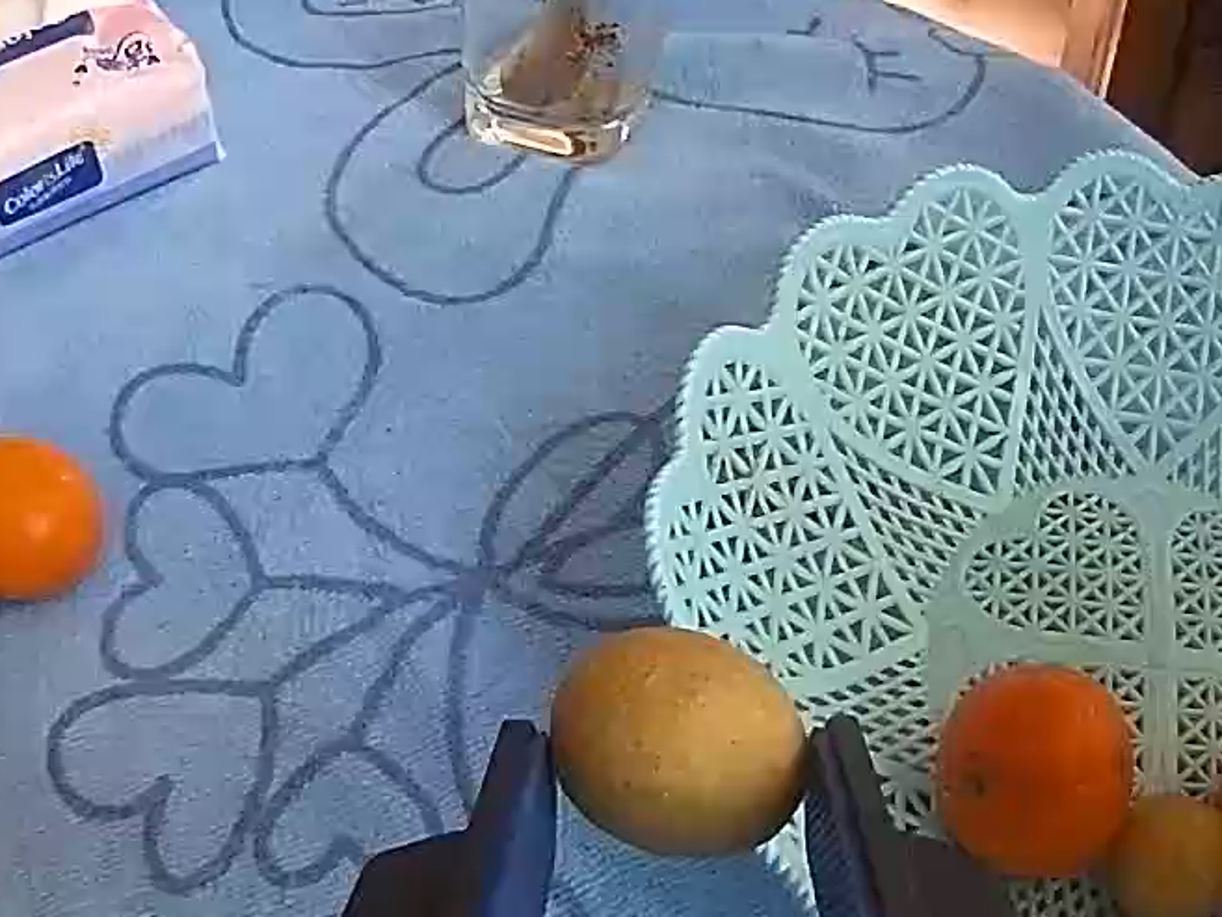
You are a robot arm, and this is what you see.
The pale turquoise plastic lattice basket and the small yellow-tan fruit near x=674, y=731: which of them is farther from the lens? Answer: The pale turquoise plastic lattice basket
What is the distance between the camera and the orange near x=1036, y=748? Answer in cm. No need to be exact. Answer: 18 cm
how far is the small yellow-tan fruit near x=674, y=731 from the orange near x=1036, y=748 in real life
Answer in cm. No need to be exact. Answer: 10 cm
